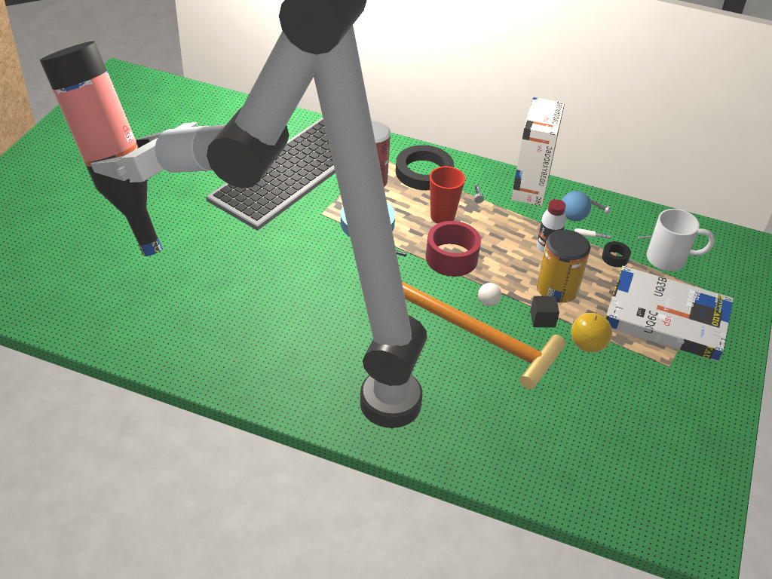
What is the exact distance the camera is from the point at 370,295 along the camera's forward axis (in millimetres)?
1308

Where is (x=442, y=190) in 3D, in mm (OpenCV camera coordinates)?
(102, -178, 1734)

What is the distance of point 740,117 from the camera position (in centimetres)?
203.0

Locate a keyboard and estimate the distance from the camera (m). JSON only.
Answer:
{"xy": [280, 180], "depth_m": 1.847}

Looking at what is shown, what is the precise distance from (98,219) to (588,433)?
0.949 meters

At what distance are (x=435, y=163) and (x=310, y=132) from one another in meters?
0.262

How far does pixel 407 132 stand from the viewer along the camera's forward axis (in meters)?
2.373

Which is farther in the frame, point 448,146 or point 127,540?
point 448,146

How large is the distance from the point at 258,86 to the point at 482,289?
2.157ft

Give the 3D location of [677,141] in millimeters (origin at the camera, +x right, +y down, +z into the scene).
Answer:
(640, -325, 2121)

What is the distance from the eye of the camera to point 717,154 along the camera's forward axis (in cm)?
210.8

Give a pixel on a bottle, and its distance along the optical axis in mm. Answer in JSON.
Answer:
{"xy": [551, 222], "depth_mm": 1710}

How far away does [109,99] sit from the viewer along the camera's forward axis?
1.294m

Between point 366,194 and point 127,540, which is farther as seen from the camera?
point 127,540

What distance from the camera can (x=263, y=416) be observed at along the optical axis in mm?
1471

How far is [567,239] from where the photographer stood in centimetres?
162.4

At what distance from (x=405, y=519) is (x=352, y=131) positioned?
3.976 ft

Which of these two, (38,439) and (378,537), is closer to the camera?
(378,537)

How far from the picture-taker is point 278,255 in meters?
1.724
